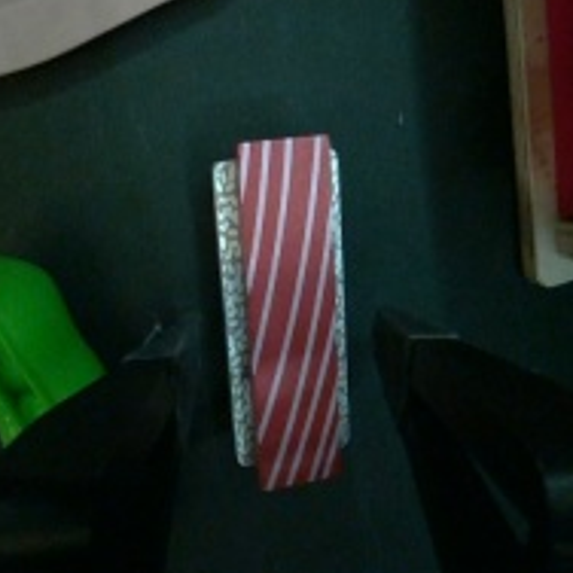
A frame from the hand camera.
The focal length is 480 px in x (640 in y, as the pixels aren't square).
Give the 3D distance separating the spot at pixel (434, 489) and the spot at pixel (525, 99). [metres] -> 0.099 metres
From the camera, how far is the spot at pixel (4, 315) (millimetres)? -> 115 millimetres
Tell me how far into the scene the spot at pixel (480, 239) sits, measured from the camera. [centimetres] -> 16.8 centimetres
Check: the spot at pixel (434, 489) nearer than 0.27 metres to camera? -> yes
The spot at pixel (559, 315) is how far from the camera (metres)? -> 0.178 metres
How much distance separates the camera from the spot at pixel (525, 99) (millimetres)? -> 155 millimetres
